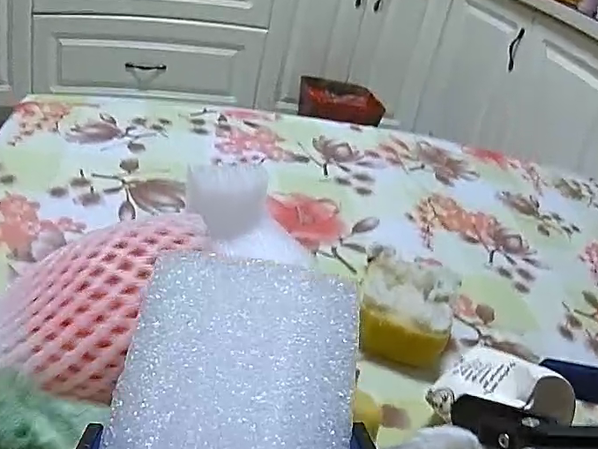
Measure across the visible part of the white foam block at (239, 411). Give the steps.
Physical size ≈ 5.0 cm
Edge pixels: (114, 394), (350, 427)
Size in pixels = sqrt((350 - 114)^2 + (427 - 394)^2) = 238 px
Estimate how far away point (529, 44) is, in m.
1.141
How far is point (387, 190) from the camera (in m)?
0.439
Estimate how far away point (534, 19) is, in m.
1.110
